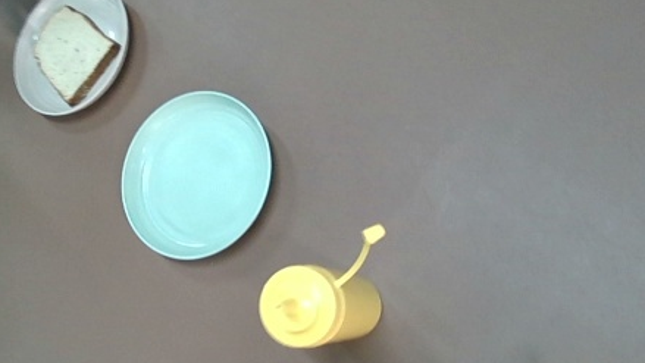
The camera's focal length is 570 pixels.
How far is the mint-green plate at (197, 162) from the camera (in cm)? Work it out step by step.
True size ≈ 19.5 cm
Edges: (196, 93), (196, 257)
Size in pixels = 257 − 93 = 164 px
Depth = focal length × true size / size in pixels = 570 × 19.5 / 164 = 67.8 cm
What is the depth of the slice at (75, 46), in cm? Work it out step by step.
True size ≈ 10.2 cm
Edges: (48, 79), (95, 25)
Size in pixels = √((95 − 48)² + (79 − 25)²) = 72 px
Depth = focal length × true size / size in pixels = 570 × 10.2 / 72 = 80.8 cm
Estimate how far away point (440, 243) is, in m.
0.55
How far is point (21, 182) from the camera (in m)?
0.81
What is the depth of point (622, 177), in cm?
49.4
